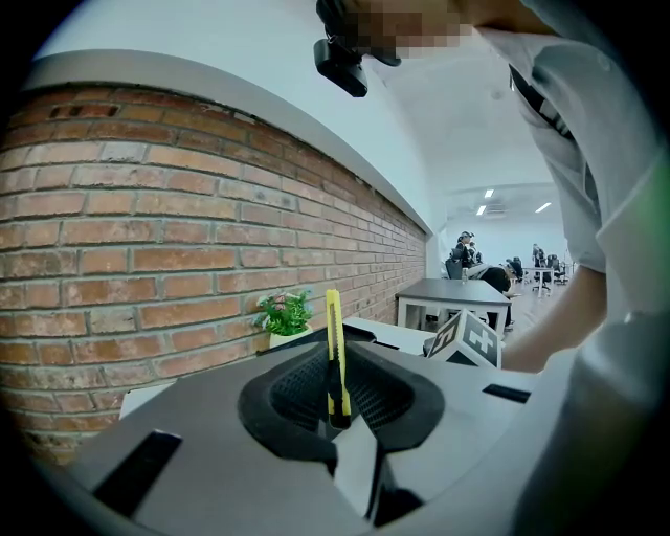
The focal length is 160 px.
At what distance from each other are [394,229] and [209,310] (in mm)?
1253

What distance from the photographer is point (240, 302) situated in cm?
36.9

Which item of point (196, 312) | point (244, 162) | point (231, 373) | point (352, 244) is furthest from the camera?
point (352, 244)

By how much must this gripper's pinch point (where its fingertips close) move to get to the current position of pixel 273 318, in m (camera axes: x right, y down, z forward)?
(-0.174, 0.078, 0.277)

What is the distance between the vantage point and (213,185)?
30.7 centimetres

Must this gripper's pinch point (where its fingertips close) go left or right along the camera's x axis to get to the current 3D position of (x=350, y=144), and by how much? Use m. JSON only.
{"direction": "right", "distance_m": 0.039}

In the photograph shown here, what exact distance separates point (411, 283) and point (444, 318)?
144.5 centimetres

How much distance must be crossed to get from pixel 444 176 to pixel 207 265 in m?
3.153

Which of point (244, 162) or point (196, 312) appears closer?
point (196, 312)

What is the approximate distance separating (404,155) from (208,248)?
150.9 cm

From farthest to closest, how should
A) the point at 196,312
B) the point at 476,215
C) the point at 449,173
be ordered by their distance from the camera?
the point at 476,215, the point at 449,173, the point at 196,312

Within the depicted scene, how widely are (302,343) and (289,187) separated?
474 mm

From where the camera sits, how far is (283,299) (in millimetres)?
401

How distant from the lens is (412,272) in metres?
1.669

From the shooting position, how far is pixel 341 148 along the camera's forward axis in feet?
1.709

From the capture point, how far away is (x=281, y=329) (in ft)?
1.270

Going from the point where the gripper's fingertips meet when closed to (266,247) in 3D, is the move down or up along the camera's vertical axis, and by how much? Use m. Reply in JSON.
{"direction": "up", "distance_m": 0.113}

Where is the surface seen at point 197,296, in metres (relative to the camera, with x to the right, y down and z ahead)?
(-0.319, 0.064, 0.290)

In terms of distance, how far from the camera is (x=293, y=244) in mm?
502

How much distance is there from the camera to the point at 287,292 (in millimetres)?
482

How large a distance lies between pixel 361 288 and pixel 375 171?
59.4 cm

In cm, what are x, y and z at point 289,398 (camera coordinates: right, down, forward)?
(-2.5, 6.7, 6.7)

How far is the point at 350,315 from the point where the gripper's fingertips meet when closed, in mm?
656

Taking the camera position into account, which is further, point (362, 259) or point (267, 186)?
point (362, 259)

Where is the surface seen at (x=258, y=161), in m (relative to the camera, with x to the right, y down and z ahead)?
(-0.237, -0.319, 0.393)

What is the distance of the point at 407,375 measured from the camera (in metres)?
0.065

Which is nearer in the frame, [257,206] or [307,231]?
[257,206]
